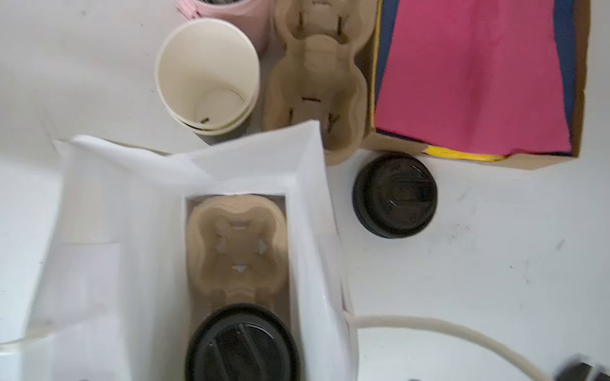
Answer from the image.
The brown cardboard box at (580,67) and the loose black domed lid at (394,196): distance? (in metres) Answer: Close to 0.216 metres.
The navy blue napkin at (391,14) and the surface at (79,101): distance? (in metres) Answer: Close to 0.370 metres.
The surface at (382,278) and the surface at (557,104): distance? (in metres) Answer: Close to 0.238 metres.
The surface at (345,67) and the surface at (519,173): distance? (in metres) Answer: Close to 0.237 metres.
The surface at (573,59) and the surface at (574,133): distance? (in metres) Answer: Close to 0.075 metres.
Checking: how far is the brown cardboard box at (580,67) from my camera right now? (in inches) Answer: 16.0 inches or so.
